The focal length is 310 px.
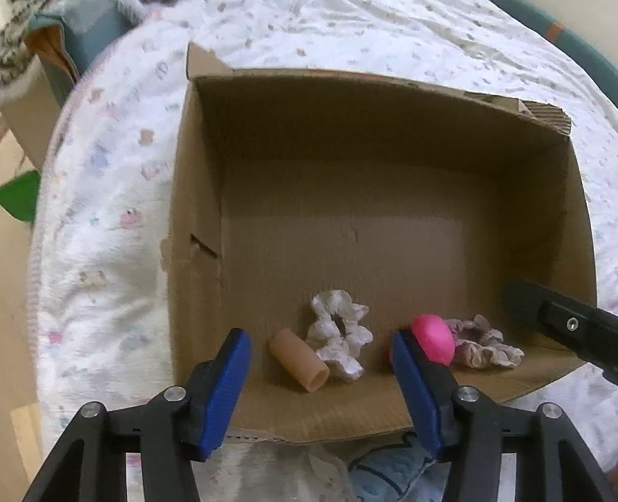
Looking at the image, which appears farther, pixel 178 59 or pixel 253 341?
pixel 178 59

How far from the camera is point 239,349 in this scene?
0.11m

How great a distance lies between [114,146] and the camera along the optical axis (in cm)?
27.7

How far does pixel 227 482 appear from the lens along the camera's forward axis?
0.526 feet

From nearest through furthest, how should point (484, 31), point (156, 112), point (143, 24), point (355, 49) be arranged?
point (156, 112) < point (143, 24) < point (355, 49) < point (484, 31)

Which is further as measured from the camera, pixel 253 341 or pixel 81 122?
pixel 81 122

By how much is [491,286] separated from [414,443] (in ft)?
0.56

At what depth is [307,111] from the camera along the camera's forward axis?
0.18 meters

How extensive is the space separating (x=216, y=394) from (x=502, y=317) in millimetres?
265

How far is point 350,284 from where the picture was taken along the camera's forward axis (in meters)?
0.23

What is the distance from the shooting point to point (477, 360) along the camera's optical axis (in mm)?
185

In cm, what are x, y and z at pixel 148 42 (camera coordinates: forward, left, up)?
(34.0, 25.2, 32.2)

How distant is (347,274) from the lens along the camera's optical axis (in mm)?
234

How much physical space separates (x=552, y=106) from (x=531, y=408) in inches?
10.87

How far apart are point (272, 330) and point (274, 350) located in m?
0.02

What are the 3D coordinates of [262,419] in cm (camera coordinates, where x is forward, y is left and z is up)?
(13.7, 2.5, -8.6)

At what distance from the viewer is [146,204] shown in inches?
10.07

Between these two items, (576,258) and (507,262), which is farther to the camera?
(507,262)

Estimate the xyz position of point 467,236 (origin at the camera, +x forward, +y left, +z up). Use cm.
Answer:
(25.2, -14.5, 1.4)

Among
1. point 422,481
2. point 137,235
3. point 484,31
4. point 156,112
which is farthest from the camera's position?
point 484,31

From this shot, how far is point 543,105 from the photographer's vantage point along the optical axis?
0.20m

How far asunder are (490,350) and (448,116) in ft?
0.54

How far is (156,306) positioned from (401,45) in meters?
0.62
